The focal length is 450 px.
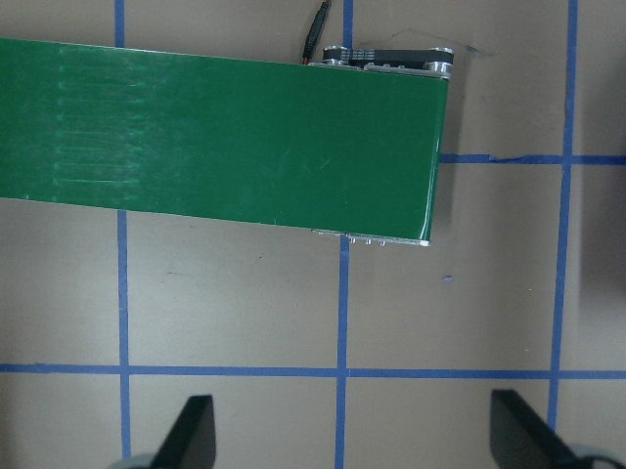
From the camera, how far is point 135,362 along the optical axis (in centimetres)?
51.0

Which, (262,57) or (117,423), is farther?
(117,423)

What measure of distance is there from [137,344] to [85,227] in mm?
142

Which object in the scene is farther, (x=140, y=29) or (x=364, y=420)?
(x=364, y=420)

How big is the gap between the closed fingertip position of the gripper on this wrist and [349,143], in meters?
0.30

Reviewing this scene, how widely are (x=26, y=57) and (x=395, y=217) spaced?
0.37 metres

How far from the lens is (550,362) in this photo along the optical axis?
508 mm

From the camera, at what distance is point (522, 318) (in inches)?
19.83

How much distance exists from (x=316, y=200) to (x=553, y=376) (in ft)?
1.12

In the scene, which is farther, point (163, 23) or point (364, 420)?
point (364, 420)

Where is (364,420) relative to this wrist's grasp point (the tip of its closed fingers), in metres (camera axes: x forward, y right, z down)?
(0.354, 0.041, 0.155)

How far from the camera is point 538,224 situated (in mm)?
495

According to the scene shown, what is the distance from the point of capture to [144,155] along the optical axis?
42.1 cm

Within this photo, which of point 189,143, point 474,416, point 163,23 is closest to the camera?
point 189,143

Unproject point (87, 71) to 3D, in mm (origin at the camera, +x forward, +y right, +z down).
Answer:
(418, -215, -148)

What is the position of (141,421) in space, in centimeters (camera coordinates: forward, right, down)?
(51.5, -20.3, 21.8)

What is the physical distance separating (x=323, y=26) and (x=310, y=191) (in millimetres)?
188

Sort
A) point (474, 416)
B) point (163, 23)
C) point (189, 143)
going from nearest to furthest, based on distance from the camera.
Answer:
point (189, 143) < point (163, 23) < point (474, 416)

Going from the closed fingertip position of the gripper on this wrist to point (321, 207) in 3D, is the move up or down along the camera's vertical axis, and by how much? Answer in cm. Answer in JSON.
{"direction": "up", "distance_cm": 8.2}

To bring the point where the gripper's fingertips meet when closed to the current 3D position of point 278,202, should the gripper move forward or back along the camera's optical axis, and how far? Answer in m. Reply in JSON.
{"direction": "forward", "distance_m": 0.262}

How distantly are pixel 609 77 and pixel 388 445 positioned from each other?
0.47 metres

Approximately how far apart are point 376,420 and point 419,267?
182mm

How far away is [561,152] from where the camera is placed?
0.49 metres

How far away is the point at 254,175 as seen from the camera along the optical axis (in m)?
0.42

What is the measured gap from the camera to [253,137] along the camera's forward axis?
0.42m

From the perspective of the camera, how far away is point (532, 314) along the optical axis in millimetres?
503

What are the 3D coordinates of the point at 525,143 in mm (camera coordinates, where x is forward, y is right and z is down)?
(488, 223, -96)
